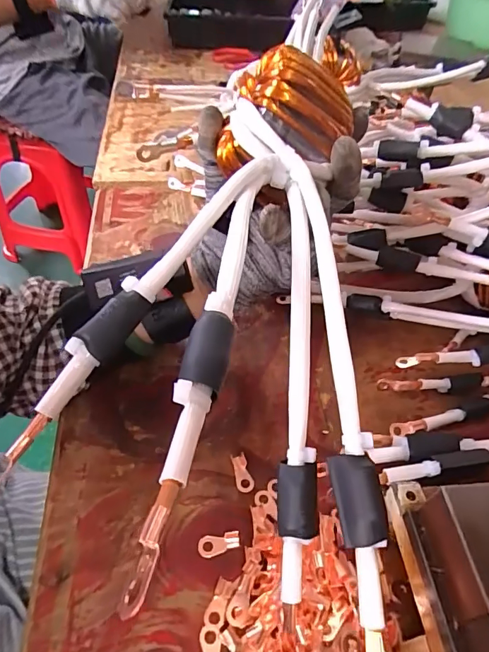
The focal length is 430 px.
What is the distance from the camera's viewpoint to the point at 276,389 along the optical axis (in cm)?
34.5

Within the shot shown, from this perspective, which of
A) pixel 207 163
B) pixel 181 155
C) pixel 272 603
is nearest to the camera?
pixel 272 603

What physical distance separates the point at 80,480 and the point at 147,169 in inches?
16.01

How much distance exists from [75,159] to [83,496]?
1.118 metres

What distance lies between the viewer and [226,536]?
0.875ft

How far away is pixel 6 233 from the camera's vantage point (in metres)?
1.425

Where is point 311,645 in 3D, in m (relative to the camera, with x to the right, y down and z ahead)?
(0.035, 0.168, 0.227)

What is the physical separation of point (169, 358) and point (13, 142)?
1132mm

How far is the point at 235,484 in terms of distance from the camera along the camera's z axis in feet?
0.960

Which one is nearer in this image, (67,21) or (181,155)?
(181,155)

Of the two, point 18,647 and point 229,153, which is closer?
point 229,153

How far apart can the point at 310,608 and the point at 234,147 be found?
0.867 feet

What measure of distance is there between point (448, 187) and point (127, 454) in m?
0.349

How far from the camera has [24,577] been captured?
355 millimetres

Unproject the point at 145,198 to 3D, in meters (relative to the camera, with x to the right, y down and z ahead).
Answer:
(-0.118, -0.151, 0.513)

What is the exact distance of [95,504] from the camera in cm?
27.6

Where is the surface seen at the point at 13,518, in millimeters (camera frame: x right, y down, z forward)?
(-197, 164, 369)

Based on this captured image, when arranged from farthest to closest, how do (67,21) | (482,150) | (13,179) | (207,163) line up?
(13,179), (67,21), (482,150), (207,163)

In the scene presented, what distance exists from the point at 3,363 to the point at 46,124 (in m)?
1.058

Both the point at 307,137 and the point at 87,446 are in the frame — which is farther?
the point at 87,446

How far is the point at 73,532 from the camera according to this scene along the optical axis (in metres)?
0.264

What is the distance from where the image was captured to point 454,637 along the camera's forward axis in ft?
0.608

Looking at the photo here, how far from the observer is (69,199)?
1299 mm
